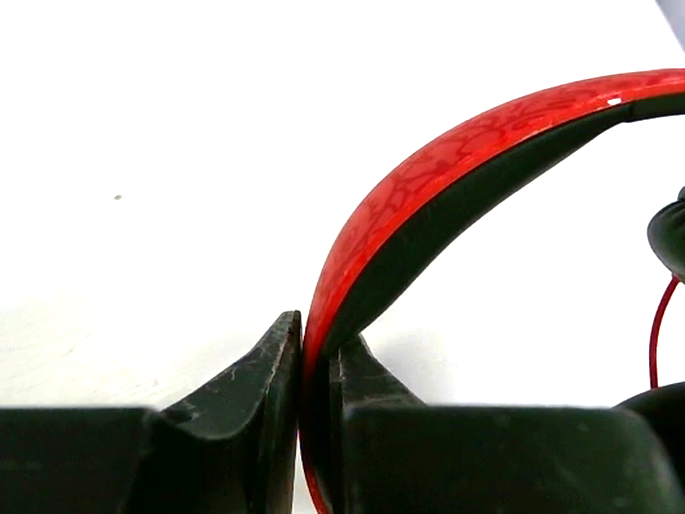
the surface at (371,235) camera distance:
10.4 cm
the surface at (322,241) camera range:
28.7 cm
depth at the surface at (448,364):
29.6 cm
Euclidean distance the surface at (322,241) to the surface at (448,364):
10.3 cm
